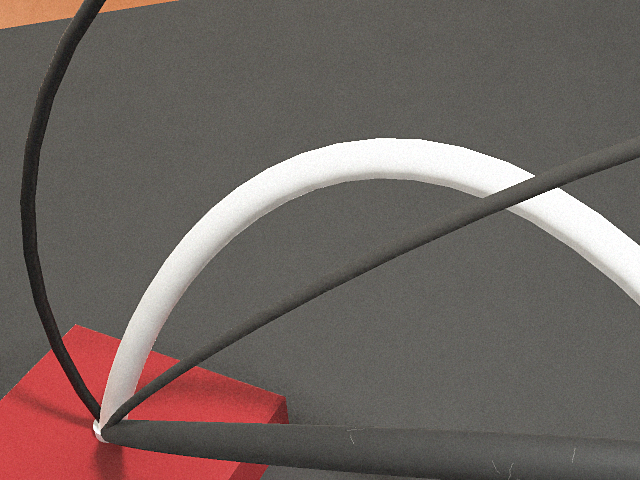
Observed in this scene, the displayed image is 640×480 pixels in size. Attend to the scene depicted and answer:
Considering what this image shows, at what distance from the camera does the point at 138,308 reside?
33.0 cm

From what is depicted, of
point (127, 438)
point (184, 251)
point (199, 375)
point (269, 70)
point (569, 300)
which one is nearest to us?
point (184, 251)

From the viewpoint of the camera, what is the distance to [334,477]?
0.41 m

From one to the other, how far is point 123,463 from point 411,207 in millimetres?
248

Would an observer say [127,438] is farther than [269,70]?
No

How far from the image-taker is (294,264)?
1.729ft

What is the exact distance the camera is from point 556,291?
49.5 centimetres

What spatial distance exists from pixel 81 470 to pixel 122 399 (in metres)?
0.04

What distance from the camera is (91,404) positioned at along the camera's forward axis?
1.266 ft

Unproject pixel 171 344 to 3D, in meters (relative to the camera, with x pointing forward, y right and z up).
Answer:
(0.483, -0.077, -0.054)

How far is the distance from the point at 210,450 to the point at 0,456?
7.24 inches

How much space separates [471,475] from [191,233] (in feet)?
0.47

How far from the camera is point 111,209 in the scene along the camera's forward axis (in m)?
0.58

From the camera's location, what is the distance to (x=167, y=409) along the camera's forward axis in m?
0.41

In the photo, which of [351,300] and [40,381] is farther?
[351,300]

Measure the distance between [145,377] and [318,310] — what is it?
10.8 cm

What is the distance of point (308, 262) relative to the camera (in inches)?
20.77

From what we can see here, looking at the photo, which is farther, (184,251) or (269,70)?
(269,70)

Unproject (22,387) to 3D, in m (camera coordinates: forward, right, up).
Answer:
(0.427, -0.136, -0.068)

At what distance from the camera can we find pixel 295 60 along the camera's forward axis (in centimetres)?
71.9

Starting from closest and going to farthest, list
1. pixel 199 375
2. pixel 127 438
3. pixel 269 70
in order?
1. pixel 127 438
2. pixel 199 375
3. pixel 269 70

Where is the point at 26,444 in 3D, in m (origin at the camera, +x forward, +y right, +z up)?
(0.400, -0.126, -0.088)

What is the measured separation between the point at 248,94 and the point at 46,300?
1.205ft
